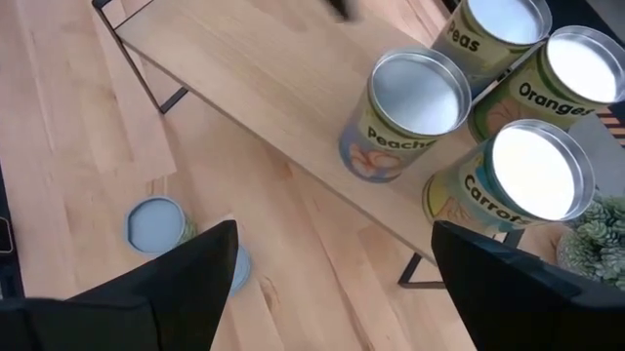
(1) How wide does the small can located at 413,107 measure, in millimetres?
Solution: 63 millimetres
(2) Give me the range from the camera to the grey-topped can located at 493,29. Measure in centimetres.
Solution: 23.1 centimetres
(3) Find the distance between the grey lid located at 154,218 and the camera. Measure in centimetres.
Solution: 34.5 centimetres
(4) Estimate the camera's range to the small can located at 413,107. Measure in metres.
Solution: 0.205 metres
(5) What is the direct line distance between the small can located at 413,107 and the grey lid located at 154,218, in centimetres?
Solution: 29.0 centimetres
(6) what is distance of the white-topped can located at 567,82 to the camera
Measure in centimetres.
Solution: 22.3 centimetres
